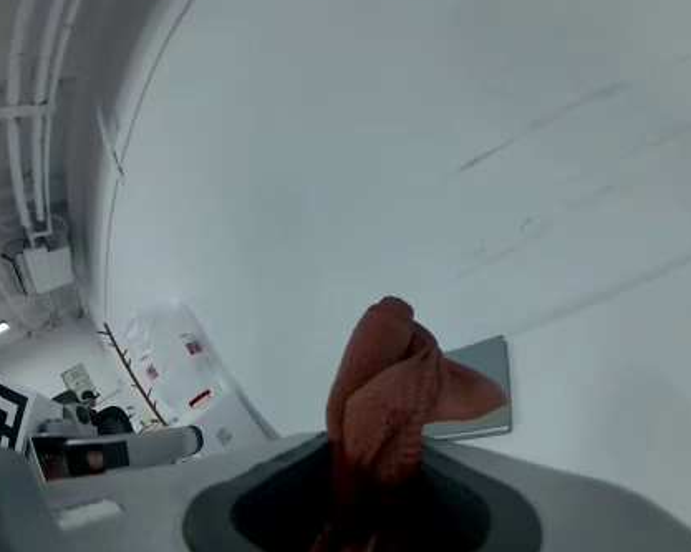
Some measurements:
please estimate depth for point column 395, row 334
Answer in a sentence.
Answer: From where the picture was taken, point column 395, row 334 is about 0.11 m away.
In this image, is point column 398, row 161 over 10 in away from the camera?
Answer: Yep.
